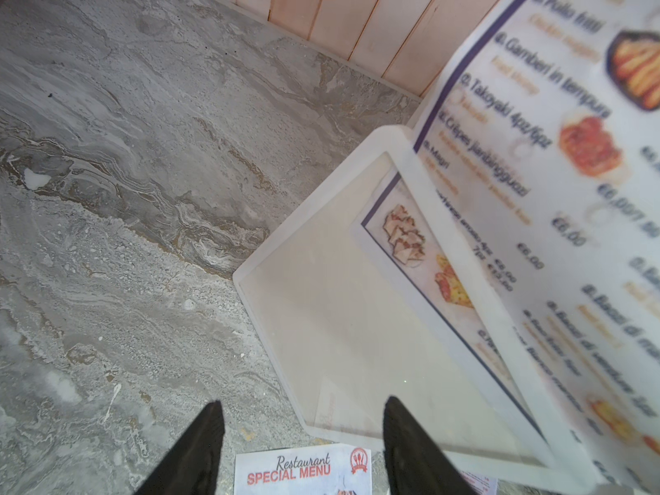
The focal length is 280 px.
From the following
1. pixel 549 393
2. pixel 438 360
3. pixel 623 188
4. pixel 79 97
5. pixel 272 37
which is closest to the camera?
pixel 623 188

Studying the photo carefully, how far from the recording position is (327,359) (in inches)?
8.18

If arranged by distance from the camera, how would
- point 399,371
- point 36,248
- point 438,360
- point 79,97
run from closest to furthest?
1. point 438,360
2. point 399,371
3. point 36,248
4. point 79,97

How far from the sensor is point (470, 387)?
136mm

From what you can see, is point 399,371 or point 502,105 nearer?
point 502,105

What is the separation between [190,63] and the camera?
32.6 cm

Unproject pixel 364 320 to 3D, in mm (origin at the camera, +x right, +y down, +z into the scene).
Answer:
(20, 42, 172)

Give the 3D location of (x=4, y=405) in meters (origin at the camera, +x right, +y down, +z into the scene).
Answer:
(-0.253, 0.114, 0.187)

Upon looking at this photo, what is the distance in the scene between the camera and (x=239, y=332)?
0.885 ft

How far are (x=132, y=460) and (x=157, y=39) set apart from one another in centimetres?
41.6

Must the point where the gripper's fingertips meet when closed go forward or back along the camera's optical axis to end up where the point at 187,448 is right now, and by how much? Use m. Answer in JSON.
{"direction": "back", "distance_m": 0.027}

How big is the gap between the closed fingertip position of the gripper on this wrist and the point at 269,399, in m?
0.199

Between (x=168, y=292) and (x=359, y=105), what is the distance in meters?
0.347

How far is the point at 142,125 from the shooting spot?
285 millimetres

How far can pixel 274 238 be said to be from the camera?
0.207 m

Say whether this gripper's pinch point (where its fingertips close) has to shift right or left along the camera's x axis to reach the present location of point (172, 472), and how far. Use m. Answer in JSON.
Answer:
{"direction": "left", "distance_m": 0.027}

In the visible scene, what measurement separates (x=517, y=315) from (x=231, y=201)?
272 mm

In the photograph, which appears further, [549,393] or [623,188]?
[549,393]

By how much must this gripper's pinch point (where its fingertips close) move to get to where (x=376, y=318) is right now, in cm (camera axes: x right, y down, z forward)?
(3.6, -1.3, 7.1)

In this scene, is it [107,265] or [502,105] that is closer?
[502,105]

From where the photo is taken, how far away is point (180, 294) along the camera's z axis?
25.7 centimetres

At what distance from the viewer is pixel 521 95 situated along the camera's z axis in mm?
99

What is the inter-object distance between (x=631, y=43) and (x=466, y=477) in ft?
1.279

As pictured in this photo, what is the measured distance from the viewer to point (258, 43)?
37.4 centimetres

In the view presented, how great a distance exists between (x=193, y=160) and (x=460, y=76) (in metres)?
0.277

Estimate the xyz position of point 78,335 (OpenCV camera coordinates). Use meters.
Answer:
(-0.217, 0.071, 0.217)

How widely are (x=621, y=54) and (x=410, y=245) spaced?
0.082 metres
